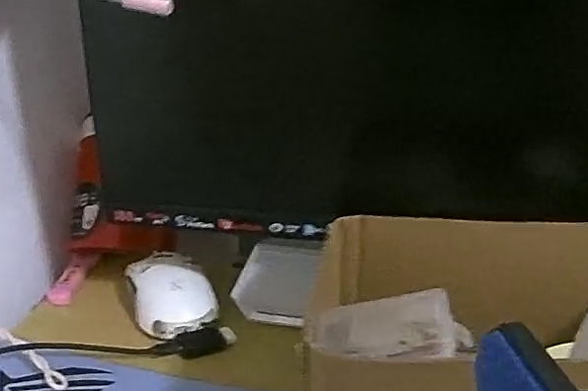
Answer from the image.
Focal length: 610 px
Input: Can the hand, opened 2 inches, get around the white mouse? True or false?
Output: false
